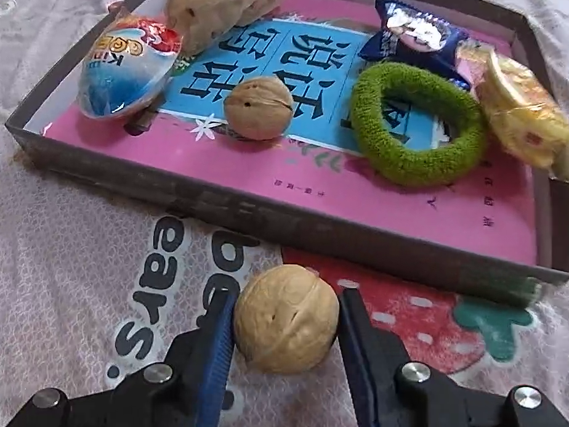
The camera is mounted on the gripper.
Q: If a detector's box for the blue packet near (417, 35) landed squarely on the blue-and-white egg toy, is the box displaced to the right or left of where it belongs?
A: left
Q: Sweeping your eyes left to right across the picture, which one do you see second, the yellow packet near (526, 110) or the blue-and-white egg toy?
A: the yellow packet
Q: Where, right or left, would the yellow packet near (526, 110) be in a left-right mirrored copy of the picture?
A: left
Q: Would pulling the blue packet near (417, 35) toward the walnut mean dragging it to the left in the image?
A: yes
